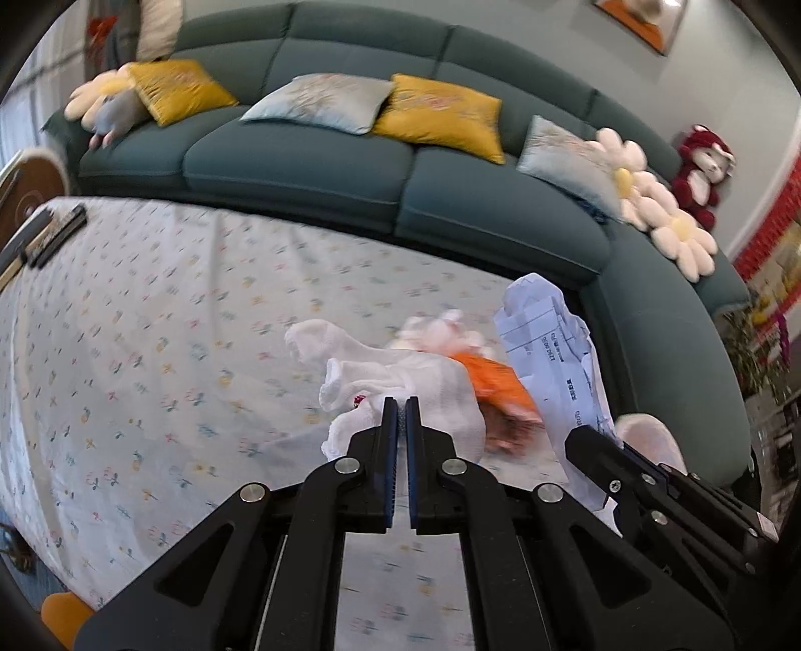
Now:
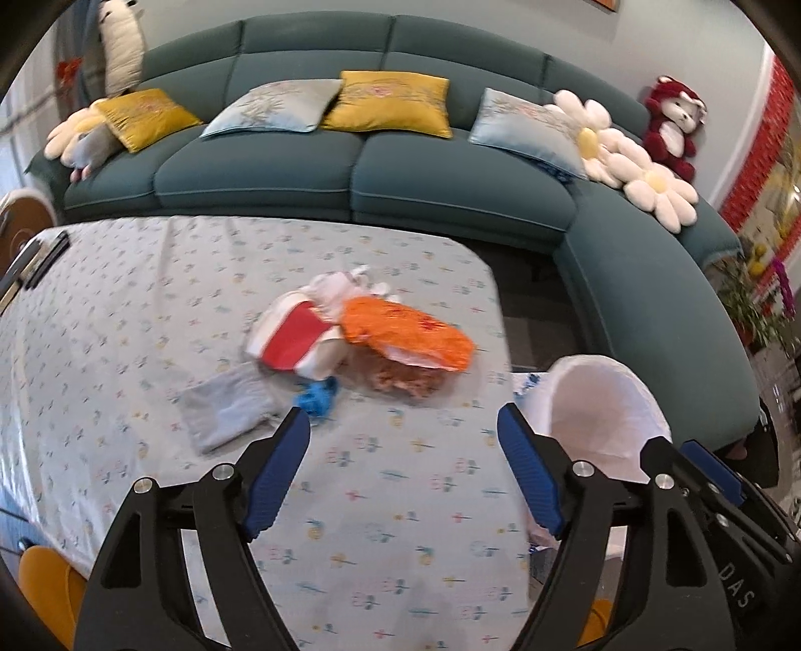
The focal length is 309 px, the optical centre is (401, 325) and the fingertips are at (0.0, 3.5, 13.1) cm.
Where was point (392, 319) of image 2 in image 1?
[504, 376]
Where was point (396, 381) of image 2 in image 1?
[501, 441]
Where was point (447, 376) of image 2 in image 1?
[537, 432]
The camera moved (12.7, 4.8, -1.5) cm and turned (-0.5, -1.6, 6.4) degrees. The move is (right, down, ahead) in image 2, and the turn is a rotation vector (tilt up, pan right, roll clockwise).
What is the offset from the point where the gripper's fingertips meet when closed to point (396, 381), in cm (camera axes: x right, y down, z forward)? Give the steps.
In image 1: (501, 441)
Lens distortion: too large to triangulate
Depth by eye ≈ 30.3 cm
Right of the camera = (x - centre x) × depth / focal length = (396 - 401) × 30.3 / 309 = -0.5 cm
Down from the camera = (y - centre y) × depth / focal length = (381 - 325) × 30.3 / 309 = 5.5 cm
Offset = (right, down, depth) - fingertips = (-0.5, 5.5, 30.3) - (0.0, 3.5, 13.1) = (-0.5, 2.0, 17.2) cm
Is that point where the fingertips would close? no
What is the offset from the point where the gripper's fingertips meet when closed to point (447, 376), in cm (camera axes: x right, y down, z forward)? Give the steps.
In image 1: (537, 432)
Lens distortion: too large to triangulate
Depth by eye ≈ 32.9 cm
Right of the camera ≈ 5.0 cm
Down from the camera ≈ 5.6 cm
Offset = (right, down, depth) - fingertips = (5.0, 5.6, 32.9) - (0.0, 3.5, 13.1) = (5.0, 2.1, 19.8) cm
Is that point where the fingertips would close? no
